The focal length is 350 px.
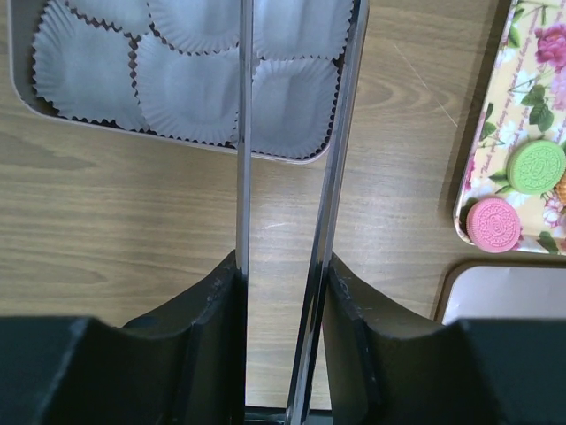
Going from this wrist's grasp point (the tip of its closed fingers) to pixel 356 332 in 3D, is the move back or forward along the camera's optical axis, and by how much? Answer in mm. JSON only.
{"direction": "back", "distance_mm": 80}

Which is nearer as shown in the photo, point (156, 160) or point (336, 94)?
point (336, 94)

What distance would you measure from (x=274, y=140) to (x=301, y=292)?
0.13 m

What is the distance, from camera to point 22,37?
193 mm

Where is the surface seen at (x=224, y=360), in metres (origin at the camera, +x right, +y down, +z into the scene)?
(-0.017, 0.039, 0.093)

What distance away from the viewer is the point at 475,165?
27.9 centimetres

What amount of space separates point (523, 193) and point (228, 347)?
28.4 cm

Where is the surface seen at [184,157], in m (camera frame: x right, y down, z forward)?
(-0.077, -0.044, 0.261)

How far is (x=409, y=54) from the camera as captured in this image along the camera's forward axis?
0.831ft

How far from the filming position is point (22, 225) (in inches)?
10.43

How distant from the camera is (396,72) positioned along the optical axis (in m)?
0.26

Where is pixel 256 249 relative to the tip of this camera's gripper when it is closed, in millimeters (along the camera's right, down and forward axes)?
(-22, 10, 137)

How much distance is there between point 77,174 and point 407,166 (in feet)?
0.84

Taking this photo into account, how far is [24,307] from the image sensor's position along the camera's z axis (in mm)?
284

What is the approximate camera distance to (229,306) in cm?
10.1

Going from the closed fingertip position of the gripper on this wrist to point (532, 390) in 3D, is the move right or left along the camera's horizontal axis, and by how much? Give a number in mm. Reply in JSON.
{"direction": "right", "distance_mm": 23}

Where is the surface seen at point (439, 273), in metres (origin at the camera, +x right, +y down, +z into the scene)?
(0.137, 0.052, 0.308)

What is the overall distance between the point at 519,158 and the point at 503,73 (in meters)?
0.07

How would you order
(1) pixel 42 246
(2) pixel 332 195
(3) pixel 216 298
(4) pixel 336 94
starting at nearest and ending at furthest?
(3) pixel 216 298
(2) pixel 332 195
(4) pixel 336 94
(1) pixel 42 246

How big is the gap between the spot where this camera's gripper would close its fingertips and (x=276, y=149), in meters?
0.11

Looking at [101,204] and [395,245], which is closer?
[101,204]

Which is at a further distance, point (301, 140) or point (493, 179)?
point (493, 179)

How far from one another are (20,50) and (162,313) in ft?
0.66

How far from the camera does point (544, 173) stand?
0.905 feet

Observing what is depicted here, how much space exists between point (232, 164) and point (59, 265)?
163 millimetres

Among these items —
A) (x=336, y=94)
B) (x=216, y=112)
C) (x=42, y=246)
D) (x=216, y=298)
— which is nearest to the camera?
(x=216, y=298)

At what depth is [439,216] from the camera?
0.29m
